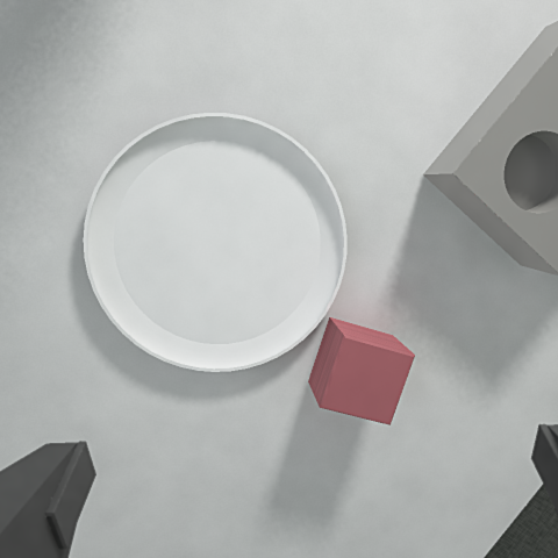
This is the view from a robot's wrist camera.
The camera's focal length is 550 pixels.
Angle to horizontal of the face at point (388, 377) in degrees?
0
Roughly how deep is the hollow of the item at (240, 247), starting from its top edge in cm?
0.9
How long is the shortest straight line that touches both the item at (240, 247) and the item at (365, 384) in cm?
0.6
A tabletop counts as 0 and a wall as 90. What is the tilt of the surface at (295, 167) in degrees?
16
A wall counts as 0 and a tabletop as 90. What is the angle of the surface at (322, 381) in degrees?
1
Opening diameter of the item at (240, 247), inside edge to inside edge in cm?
15.6
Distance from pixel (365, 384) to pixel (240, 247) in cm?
11.6
